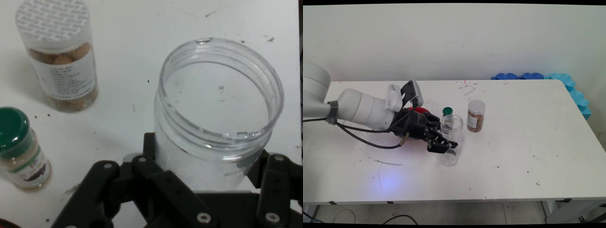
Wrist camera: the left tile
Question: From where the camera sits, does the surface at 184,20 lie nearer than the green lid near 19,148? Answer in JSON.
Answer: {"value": false}

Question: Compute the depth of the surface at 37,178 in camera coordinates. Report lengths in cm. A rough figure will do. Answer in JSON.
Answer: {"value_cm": 27}

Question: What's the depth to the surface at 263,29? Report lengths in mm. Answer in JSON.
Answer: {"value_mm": 443}

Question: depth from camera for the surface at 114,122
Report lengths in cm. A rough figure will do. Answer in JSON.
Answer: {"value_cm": 34}

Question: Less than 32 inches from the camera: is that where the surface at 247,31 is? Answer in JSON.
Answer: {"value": true}

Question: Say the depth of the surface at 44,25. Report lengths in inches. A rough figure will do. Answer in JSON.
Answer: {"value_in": 10}

